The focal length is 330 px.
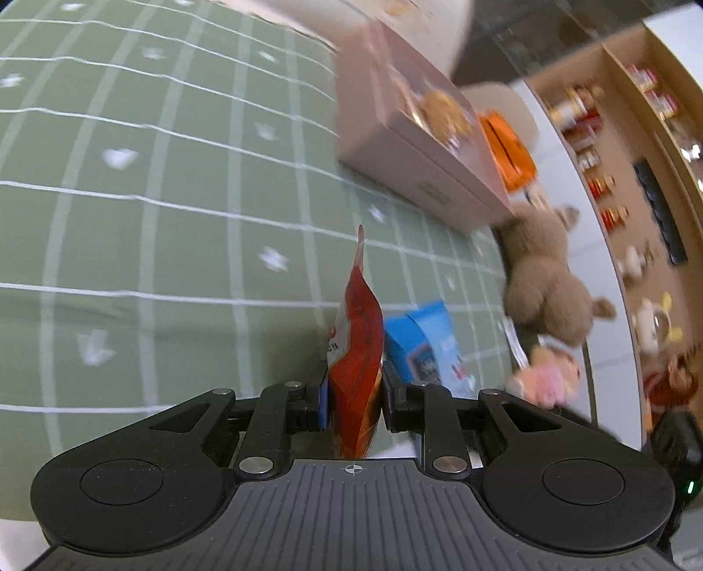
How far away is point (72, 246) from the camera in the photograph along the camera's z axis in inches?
4.06

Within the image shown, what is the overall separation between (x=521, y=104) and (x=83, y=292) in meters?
1.471

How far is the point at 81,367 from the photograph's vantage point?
0.094 m

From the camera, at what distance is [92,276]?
0.353ft

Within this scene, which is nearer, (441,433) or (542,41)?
(441,433)

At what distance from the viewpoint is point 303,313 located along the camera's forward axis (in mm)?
181

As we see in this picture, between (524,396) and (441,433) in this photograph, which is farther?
(524,396)

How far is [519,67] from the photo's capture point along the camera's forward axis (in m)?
1.146

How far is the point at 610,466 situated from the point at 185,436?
3.83 inches

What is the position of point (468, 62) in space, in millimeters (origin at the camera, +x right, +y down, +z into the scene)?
(590, -1168, 1329)

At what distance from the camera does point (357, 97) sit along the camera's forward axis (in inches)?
9.68

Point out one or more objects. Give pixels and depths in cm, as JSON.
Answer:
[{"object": "red snack pouch", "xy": [357, 352], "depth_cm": 11.8}]

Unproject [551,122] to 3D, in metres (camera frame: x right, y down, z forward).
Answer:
(0.806, -0.679, 1.039)

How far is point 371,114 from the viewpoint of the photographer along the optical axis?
22.6 cm

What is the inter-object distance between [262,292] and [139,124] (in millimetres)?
122

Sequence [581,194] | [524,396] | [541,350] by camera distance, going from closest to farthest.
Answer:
[524,396]
[541,350]
[581,194]

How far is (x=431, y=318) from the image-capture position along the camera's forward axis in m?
0.240

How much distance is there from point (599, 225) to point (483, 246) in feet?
2.902
